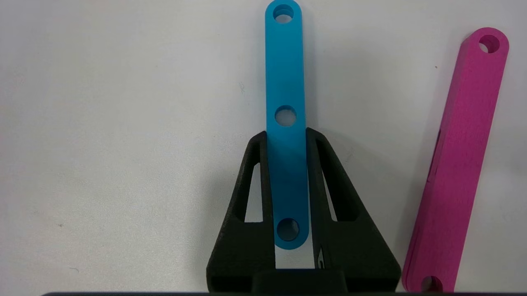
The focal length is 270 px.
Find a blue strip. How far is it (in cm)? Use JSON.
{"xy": [284, 50], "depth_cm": 12.3}
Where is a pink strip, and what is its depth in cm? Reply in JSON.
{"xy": [445, 208], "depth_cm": 11.2}
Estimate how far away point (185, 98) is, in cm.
13.1
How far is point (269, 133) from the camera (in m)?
0.120
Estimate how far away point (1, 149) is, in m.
0.131
